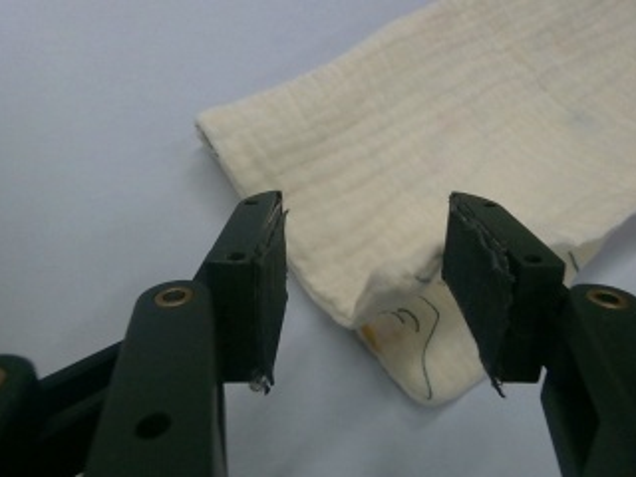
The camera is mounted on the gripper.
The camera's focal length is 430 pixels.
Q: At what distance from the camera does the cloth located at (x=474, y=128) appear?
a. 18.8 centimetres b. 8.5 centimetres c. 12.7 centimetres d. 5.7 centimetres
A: a. 18.8 centimetres
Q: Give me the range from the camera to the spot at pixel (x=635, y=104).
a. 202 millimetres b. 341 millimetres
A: a. 202 millimetres
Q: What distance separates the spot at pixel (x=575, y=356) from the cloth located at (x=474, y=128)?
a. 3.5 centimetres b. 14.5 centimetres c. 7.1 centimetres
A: b. 14.5 centimetres
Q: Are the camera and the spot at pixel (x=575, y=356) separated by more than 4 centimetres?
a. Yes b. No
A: a. Yes
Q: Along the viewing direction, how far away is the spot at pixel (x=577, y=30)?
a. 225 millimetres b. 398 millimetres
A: a. 225 millimetres
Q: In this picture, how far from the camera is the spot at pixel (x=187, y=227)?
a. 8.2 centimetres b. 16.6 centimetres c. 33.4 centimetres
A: b. 16.6 centimetres
